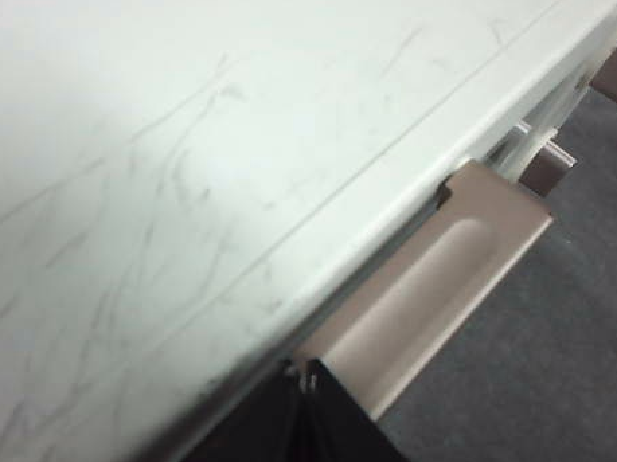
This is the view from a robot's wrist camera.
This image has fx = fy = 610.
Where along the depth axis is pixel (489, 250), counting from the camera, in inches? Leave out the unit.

5.8

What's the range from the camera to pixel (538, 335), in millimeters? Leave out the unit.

346

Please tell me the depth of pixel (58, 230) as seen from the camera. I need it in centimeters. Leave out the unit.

12.6

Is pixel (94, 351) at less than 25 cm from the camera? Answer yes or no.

yes

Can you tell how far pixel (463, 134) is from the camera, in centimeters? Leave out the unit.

14.9

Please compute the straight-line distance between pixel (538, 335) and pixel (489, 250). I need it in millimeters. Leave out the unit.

223

